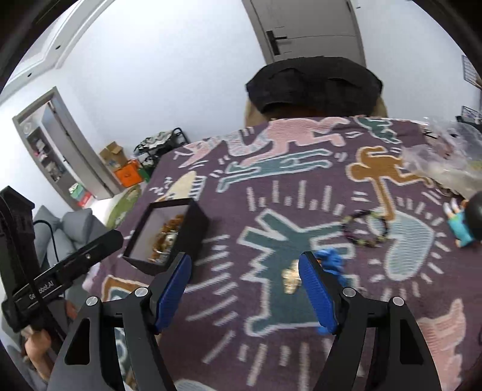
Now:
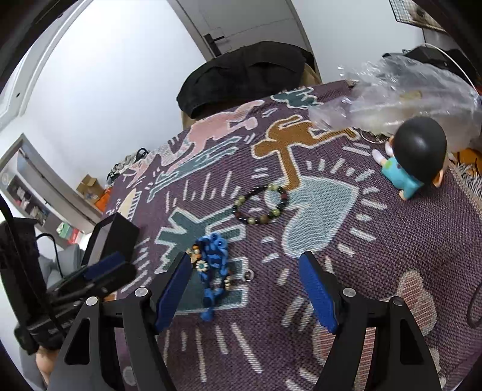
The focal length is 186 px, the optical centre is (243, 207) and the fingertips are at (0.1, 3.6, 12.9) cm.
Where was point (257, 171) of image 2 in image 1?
[356, 194]
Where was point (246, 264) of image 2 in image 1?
[358, 282]
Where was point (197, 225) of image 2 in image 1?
[300, 235]
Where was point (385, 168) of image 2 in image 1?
[451, 220]
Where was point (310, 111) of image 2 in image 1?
[404, 152]
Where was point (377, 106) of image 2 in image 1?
[460, 172]
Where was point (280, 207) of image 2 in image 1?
[384, 235]
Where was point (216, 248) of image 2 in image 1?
[332, 264]
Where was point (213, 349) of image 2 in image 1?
[320, 362]
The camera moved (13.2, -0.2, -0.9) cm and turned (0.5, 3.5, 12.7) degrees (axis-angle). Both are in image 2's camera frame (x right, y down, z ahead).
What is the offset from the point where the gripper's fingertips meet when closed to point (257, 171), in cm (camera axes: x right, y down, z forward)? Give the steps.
Match in image 1: (356, 194)
Lens distortion: too large to triangulate
Depth by eye ≈ 26.9 cm
Right of the camera = (x - centre x) * depth / focal length = (257 - 243) * 26.9 / 186 = 2.0 cm
Down from the camera = (y - centre y) * depth / focal length = (171 - 207) * 26.9 / 186 = -5.2 cm
Offset = (right, down, depth) - fingertips = (2.0, -5.2, 26.9) - (0.1, 3.6, 12.9) = (1.9, -8.8, 14.0) cm
Is that point where the fingertips would close? no
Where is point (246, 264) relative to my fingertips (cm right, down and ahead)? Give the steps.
Match in image 1: (358, 282)
Lens distortion: too large to triangulate
Depth by eye ≈ 18.7 cm
Right of the camera ≈ 0.3 cm
Down from the camera ≈ 6.0 cm
Offset = (right, down, depth) - fingertips = (0.3, 6.0, 18.7) - (0.1, 3.6, 12.9) = (0.2, 2.4, 5.8) cm
Is that point where the fingertips would close? no
